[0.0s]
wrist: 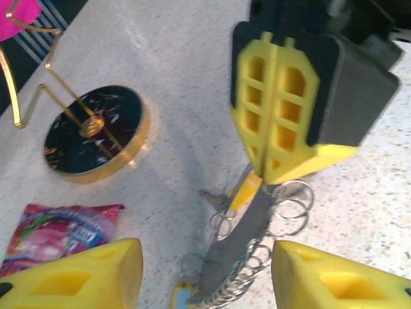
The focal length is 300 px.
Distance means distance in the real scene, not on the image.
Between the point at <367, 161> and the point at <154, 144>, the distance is 244 mm.
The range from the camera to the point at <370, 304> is 60 mm.
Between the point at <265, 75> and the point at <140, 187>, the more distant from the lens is the point at <140, 187>.
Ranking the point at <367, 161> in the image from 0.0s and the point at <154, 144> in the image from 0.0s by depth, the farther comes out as the point at <154, 144> in the image from 0.0s.
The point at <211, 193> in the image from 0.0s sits 323 mm from the camera.
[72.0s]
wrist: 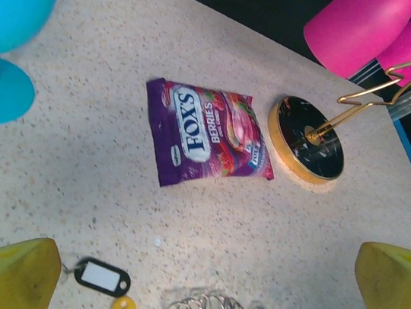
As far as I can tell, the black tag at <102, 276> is 251 mm from the camera.
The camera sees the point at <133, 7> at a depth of 420 mm.
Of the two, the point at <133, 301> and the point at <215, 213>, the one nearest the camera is the point at <133, 301>.
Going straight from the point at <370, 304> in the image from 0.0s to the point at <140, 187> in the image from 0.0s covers 313 mm.
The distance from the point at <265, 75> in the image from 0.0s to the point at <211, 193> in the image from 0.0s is 221 mm.
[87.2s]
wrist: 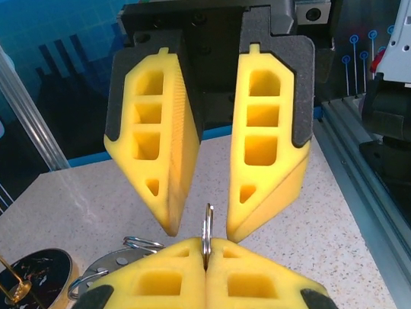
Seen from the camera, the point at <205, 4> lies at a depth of 117 mm.
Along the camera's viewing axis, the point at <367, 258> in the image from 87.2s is 334 mm out.
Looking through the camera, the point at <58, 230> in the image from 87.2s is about 549 mm away.
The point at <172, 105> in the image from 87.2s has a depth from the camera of 108 mm.
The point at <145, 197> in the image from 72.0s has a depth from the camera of 304 mm.
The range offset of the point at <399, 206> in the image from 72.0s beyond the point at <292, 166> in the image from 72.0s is 136 mm.
